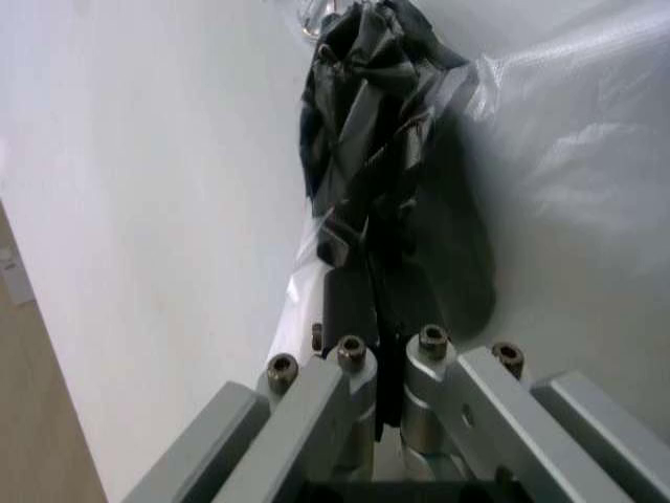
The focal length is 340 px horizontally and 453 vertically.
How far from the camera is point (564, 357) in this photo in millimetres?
112

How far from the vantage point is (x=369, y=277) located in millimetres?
119

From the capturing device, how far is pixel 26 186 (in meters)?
0.57

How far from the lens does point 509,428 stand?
0.06 m

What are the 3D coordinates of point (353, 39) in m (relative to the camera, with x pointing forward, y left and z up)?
(0.139, -0.008, 0.066)

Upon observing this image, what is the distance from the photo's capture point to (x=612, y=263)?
0.10 metres

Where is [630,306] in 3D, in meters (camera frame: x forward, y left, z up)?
(0.094, -0.084, -0.011)

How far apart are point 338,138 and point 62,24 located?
0.42 m

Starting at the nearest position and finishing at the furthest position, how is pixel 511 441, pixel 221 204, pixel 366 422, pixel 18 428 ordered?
pixel 511 441 → pixel 366 422 → pixel 221 204 → pixel 18 428

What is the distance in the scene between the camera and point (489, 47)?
0.434ft

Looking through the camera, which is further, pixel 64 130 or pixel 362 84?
pixel 64 130

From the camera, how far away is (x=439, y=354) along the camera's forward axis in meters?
0.09

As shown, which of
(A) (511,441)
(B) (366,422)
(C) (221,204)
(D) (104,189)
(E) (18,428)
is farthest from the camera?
(E) (18,428)

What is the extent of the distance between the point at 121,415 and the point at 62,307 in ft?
0.69

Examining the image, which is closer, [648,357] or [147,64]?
[648,357]

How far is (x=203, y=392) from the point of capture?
0.33 metres

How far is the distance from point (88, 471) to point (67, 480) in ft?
0.27

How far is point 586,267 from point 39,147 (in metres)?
0.66

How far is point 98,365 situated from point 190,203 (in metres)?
0.38

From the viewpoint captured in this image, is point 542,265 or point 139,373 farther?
point 139,373

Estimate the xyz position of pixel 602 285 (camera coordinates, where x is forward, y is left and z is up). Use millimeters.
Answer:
(99, -79, -7)

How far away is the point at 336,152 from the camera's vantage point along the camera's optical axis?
0.435 ft

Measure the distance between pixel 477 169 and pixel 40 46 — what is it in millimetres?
541
